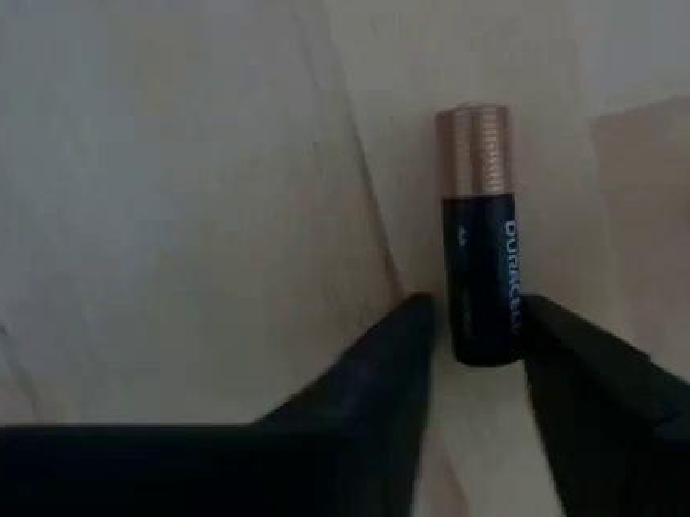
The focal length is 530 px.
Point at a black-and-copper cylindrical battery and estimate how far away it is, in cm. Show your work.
Location: (474, 126)
Endpoints: (473, 106), (488, 365)
Size in the image = √((488 − 473)² + (365 − 106)²) = 259 px
True size ≈ 4.5 cm
Depth = focal length × true size ÷ size in the image = 530 × 4.5 ÷ 259 = 9.2 cm
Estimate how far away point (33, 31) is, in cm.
9.2
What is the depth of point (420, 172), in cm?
9.9
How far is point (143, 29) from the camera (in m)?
0.093
